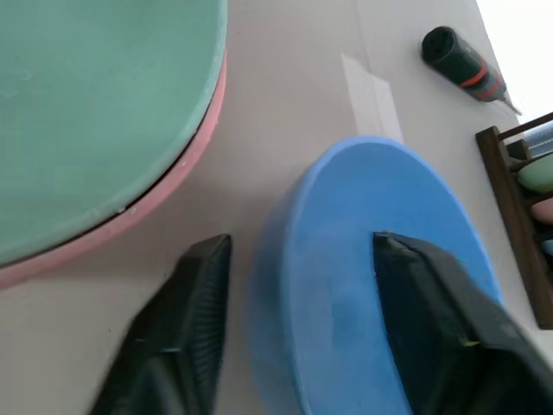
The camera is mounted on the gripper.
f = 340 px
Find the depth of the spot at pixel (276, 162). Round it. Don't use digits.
eighteen centimetres
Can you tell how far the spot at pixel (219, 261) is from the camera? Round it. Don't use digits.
nine centimetres
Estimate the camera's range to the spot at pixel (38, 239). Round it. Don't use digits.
seven centimetres
